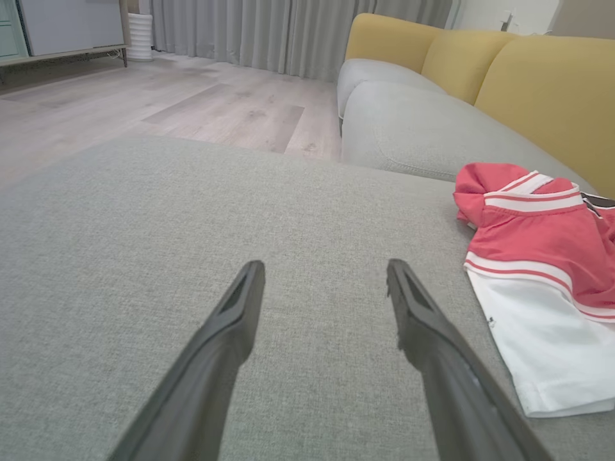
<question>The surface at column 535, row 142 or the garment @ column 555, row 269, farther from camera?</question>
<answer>surface at column 535, row 142</answer>
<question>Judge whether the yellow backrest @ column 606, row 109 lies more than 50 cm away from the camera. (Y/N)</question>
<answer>Y</answer>
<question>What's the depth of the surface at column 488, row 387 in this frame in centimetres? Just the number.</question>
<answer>5.7</answer>
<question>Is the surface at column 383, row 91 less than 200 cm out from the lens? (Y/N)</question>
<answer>Y</answer>
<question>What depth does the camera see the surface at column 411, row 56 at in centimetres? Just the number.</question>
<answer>250.1</answer>
